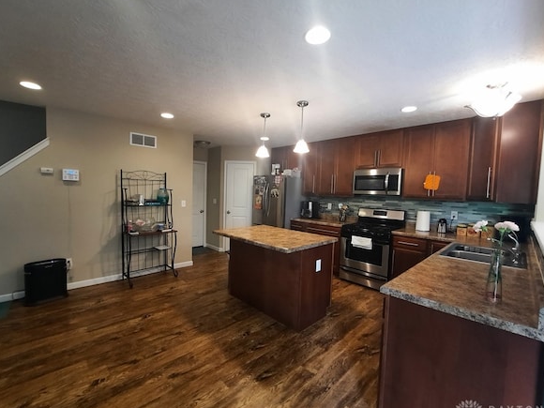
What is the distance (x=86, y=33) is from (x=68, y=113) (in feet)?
7.02

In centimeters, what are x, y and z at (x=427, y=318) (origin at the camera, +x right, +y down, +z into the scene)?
(83, 61, 136)

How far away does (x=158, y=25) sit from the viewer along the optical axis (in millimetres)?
1498

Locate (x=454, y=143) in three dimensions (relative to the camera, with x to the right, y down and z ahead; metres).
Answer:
(2.36, -0.79, 3.26)

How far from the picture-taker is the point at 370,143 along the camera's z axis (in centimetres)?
405

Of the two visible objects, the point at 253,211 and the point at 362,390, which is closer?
the point at 362,390

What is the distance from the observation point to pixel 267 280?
2786mm

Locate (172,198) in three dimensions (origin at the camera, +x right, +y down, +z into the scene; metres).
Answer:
(-1.71, -0.10, 4.15)

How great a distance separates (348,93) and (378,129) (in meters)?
1.62

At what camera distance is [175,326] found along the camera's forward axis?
2506mm

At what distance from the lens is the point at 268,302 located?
2.78 meters

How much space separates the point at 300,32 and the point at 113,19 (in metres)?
1.15

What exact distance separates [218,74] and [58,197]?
2774mm

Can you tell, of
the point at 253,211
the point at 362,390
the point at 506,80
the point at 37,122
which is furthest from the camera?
the point at 253,211

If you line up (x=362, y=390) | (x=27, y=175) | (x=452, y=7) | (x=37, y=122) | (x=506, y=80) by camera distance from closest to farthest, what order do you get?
(x=452, y=7) < (x=362, y=390) < (x=506, y=80) < (x=27, y=175) < (x=37, y=122)

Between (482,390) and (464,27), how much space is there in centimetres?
197

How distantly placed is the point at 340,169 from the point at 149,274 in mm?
3694

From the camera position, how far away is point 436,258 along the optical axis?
210cm

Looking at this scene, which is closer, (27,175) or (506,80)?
(506,80)

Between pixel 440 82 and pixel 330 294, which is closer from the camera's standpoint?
pixel 440 82

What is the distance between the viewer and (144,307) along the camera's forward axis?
2.88 metres

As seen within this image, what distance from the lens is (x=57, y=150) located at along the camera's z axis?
311 cm

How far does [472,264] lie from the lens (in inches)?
77.4
